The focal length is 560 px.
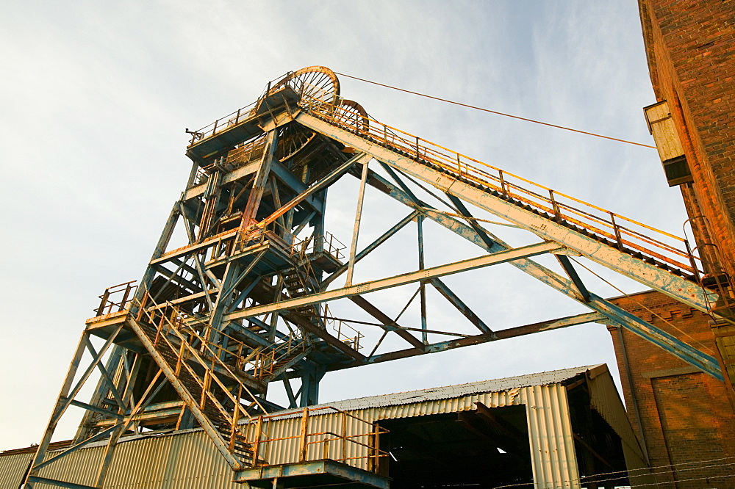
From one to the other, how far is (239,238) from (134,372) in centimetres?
527

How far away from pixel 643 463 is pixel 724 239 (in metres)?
10.8

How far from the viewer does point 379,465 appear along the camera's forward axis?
11906 millimetres

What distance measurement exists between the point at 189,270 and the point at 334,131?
304 inches

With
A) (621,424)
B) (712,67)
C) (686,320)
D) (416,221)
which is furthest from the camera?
(686,320)

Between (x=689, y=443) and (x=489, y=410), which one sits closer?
(x=489, y=410)

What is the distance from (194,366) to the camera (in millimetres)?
14945

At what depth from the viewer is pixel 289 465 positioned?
9961 mm

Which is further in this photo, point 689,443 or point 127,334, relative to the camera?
point 689,443

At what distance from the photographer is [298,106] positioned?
21.7m

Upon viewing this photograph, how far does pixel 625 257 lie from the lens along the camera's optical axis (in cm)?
1091

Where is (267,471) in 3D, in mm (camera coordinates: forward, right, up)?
(10156, -1811, -4136)

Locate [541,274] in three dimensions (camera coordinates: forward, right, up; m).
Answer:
(13.48, 4.20, -0.74)

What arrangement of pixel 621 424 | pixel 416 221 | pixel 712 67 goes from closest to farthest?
pixel 712 67 → pixel 621 424 → pixel 416 221

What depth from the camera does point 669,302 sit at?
20.8 metres

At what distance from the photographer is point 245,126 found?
2302 centimetres

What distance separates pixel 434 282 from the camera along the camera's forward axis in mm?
15555

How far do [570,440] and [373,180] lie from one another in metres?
12.4

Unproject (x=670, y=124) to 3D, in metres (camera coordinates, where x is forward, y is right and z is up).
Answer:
(11.26, 6.11, 2.42)

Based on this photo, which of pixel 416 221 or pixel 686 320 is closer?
pixel 416 221

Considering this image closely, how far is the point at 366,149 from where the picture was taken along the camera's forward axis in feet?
57.9

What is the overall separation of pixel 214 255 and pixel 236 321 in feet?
14.4

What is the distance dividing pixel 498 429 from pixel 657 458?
10.4 m
